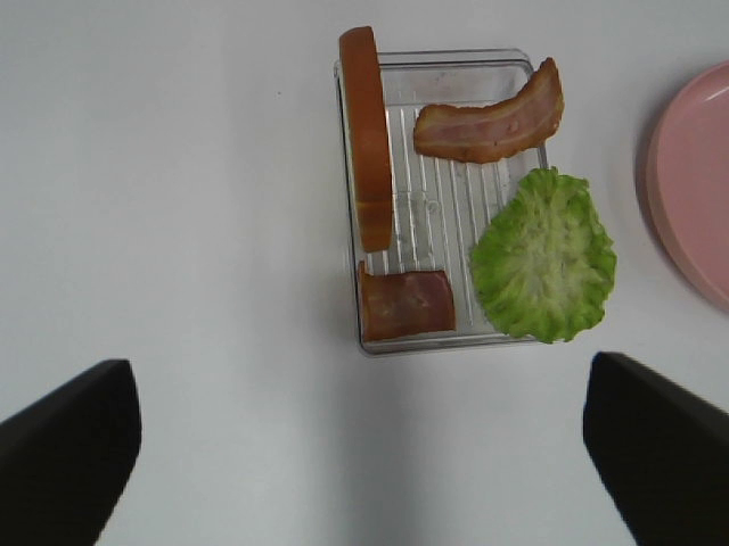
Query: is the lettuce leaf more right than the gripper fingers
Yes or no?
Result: Yes
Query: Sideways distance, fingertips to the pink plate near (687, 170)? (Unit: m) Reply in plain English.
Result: For the pink plate: 0.247 metres to the right.
